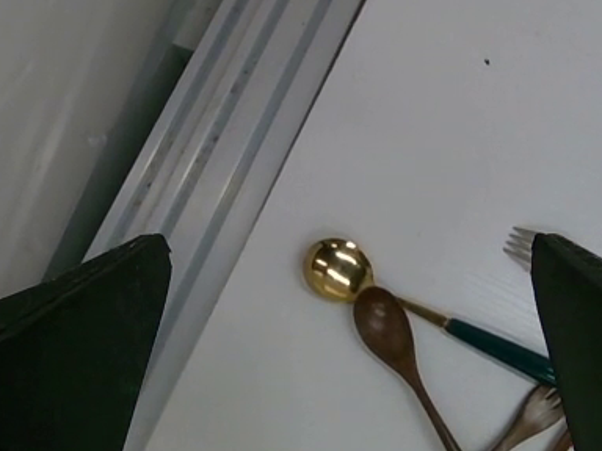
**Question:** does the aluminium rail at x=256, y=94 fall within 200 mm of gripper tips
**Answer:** No

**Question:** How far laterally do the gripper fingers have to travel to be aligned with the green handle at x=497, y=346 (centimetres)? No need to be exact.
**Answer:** About 9 cm right, I think.

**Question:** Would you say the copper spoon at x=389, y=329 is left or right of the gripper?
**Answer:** I'd say right.

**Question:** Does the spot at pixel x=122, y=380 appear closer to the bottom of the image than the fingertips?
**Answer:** Yes.

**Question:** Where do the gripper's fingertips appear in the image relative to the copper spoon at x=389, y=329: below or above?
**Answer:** The gripper's fingertips appear above the copper spoon at x=389, y=329 in the image.

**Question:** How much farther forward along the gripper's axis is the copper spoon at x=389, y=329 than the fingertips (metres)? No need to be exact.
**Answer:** Approx. 0.09 m.

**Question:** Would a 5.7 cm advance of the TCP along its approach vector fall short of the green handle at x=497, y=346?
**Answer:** Yes

